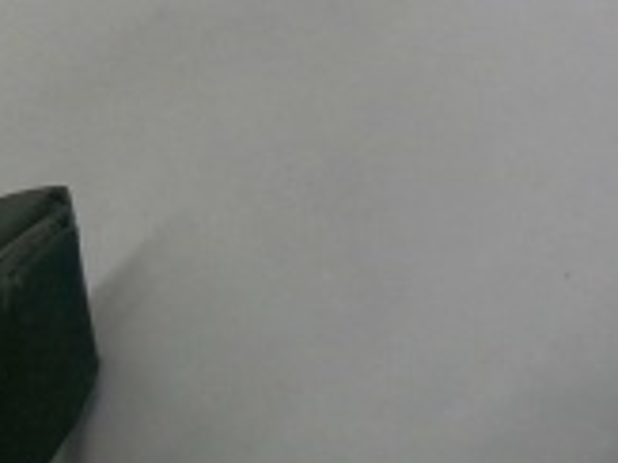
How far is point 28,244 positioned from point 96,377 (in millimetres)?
27

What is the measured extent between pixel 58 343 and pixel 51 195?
1.5cm

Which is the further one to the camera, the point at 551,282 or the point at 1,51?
the point at 1,51

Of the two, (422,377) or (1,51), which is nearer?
(422,377)

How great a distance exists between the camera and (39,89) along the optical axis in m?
0.119

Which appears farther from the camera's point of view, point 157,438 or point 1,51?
point 1,51

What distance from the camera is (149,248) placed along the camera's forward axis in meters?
0.108

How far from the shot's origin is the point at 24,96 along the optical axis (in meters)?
0.119

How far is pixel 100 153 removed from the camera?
11.4cm

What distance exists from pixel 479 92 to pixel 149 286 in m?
0.051

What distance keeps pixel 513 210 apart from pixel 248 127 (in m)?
0.037

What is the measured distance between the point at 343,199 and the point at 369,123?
0.039ft

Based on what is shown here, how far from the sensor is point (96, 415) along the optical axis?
100mm

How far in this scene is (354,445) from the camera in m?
0.095

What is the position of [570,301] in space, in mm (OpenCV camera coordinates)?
(33, 9, 99)

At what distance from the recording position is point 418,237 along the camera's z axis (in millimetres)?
105

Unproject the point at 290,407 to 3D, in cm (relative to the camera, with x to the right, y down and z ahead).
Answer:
(-0.2, 2.1, 9.8)

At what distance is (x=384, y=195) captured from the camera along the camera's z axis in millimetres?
108

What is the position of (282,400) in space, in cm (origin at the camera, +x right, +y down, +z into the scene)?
(-0.3, 2.0, 9.8)

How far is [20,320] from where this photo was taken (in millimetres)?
79

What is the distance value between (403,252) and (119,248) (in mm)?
36
